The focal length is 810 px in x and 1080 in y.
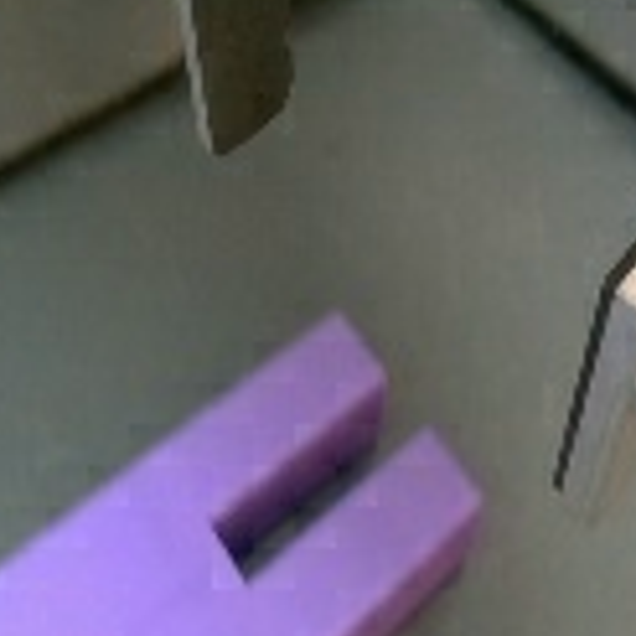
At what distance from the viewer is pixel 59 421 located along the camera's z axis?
0.668 feet

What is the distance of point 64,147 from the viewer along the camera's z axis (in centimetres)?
25.4

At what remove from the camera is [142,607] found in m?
0.16

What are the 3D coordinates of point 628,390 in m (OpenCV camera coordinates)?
(0.046, 0.008, 0.116)

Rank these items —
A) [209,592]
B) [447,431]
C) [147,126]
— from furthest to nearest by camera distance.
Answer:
[147,126] → [447,431] → [209,592]

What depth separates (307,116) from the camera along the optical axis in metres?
0.27

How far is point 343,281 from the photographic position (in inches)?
9.12

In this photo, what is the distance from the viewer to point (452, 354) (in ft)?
0.72

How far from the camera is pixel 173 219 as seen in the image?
0.791 ft

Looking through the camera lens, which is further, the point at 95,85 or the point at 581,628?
the point at 95,85

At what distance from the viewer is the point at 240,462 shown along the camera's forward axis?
0.18 meters

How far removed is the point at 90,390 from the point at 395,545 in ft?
0.29

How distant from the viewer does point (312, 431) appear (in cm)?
18.1

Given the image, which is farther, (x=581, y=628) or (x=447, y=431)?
(x=447, y=431)

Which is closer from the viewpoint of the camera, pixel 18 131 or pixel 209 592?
pixel 209 592

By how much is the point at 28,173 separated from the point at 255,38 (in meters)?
0.12

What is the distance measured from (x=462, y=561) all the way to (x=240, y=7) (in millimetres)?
104

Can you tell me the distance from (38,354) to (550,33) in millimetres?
197

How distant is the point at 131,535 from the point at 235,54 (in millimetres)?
75

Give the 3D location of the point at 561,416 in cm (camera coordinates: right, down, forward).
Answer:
(6.5, 2.0, 21.1)

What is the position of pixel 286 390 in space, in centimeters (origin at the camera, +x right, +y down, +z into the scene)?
(-0.7, 1.3, 18.7)

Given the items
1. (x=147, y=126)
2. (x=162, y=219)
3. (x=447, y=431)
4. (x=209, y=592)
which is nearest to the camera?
(x=209, y=592)

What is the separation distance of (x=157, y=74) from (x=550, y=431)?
0.15 meters
